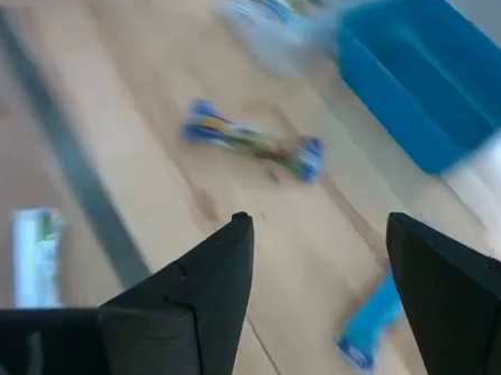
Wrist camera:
What's the remaining forward stroke to the teal bin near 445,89?
A: 8.9 inches
B: 13.0 inches
B
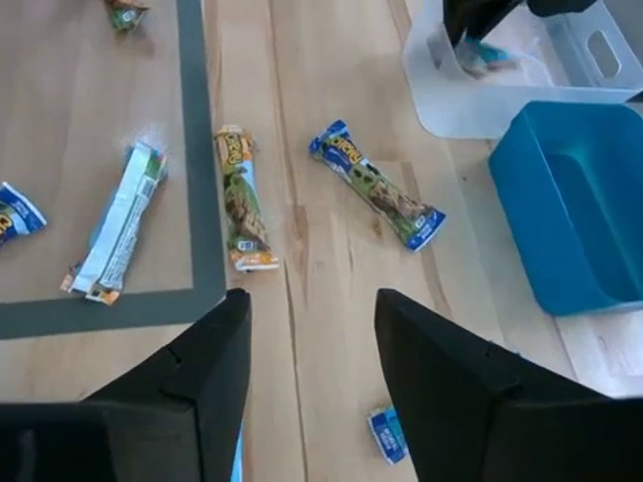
What's the remaining forward stroke to the bin near 612,240?
A: 25.3 inches
B: 37.4 inches
C: 11.5 inches
D: 17.1 inches
C
